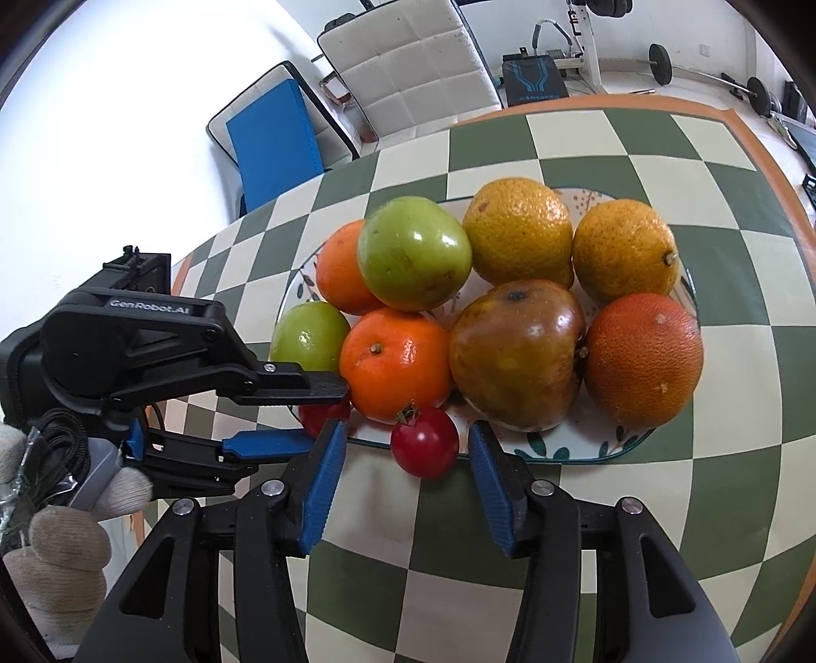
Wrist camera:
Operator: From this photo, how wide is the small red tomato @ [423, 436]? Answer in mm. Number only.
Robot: 29
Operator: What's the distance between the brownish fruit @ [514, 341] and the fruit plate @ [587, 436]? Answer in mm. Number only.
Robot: 64
